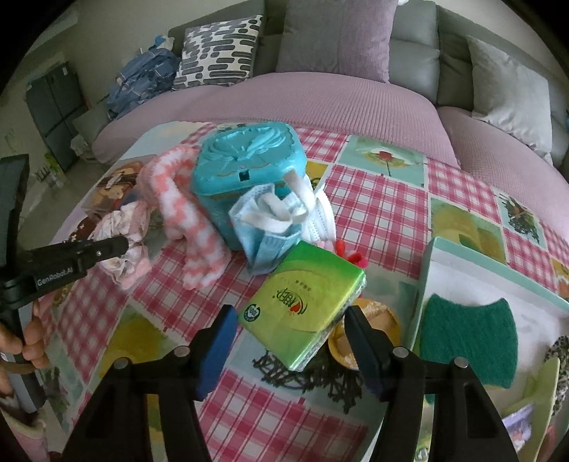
the point at (269, 111) depth from viewpoint: 41.8 cm
sensor-to-point at (243, 105) distance: 46.6 cm
closer to camera (the point at (423, 237) vs the point at (387, 205)): the point at (423, 237)
the point at (243, 105)–the point at (430, 283) distance: 52.0 cm
the point at (210, 426) distance to camera: 10.3 cm
depth offset the point at (163, 102) relative to the point at (430, 283): 54.7 cm
the point at (423, 237) / the point at (210, 426) distance: 24.7 cm
